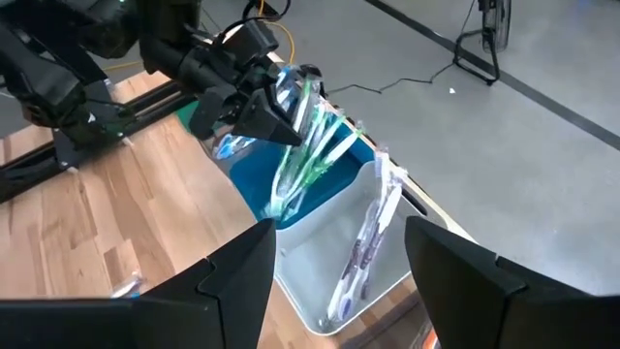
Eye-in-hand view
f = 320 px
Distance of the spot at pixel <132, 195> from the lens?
0.537 meters.
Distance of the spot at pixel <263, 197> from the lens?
0.481 meters.
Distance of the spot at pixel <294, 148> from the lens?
0.478 meters.
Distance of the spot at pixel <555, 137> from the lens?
1.483 meters.
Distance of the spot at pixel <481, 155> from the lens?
1.484 meters.
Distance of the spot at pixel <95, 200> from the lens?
0.542 meters.
